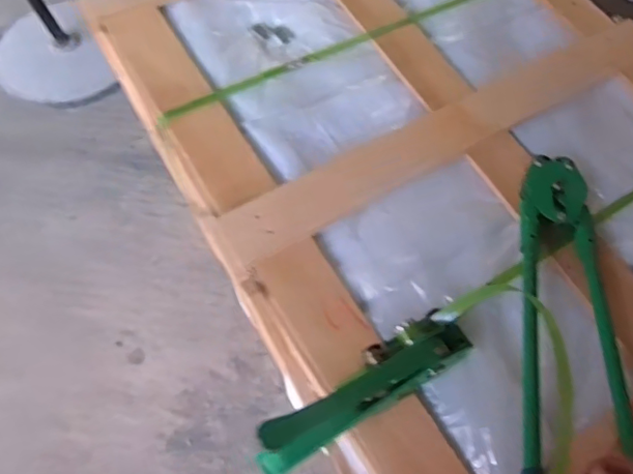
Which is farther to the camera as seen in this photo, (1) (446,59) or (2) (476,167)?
(1) (446,59)

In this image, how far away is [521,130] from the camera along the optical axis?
0.867 meters

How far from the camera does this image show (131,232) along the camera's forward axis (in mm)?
1801

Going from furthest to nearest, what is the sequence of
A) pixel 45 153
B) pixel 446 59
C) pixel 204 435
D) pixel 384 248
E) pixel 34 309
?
1. pixel 45 153
2. pixel 34 309
3. pixel 204 435
4. pixel 446 59
5. pixel 384 248

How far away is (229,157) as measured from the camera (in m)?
0.864

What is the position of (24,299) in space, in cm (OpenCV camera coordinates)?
(-73.3, 16.0, 177.4)

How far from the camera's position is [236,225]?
0.789 metres

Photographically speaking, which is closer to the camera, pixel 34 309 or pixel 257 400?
pixel 257 400

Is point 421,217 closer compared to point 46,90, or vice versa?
point 421,217

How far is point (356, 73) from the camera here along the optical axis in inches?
36.45

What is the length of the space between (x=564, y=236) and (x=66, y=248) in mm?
1454

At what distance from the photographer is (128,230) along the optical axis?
180.3cm

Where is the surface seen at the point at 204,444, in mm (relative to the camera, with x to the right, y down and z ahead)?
(-249, 495, 1539)

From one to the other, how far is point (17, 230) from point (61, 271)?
0.613ft

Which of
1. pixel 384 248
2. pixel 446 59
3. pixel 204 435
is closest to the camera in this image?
pixel 384 248

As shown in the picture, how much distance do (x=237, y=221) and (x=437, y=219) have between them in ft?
0.858

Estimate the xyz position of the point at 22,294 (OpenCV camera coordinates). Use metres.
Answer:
(-0.743, 0.147, 1.785)

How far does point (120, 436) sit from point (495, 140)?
45.97 inches

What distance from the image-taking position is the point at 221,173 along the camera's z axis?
85.3 cm

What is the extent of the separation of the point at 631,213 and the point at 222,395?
1104 millimetres

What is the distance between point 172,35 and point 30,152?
45.04 inches

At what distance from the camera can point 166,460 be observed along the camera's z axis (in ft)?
5.026

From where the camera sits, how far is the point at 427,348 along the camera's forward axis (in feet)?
2.179
